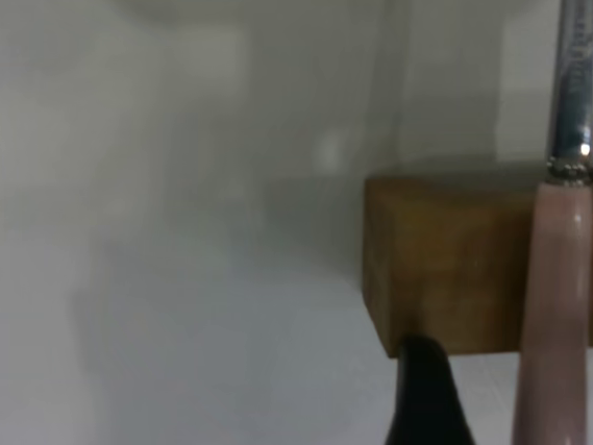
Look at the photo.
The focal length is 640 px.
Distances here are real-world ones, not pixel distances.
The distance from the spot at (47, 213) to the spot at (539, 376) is eleven centimetres.
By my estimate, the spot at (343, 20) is fourteen centimetres from the camera.
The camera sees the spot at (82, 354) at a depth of sixteen centimetres.
